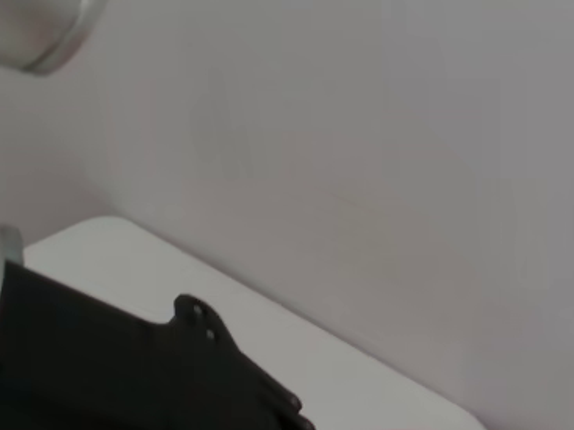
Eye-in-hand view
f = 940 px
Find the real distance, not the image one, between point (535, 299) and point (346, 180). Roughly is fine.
about 13 cm
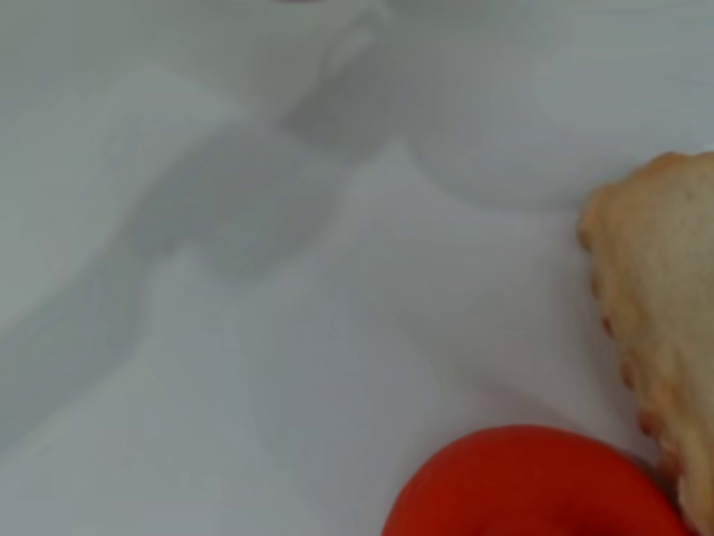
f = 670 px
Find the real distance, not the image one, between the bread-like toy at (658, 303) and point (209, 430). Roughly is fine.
about 17 cm
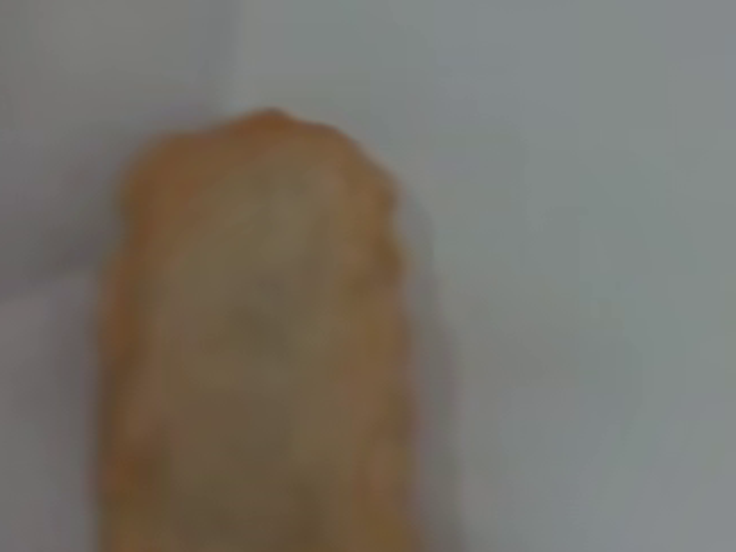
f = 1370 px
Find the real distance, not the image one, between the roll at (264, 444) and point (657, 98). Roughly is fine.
about 14 cm
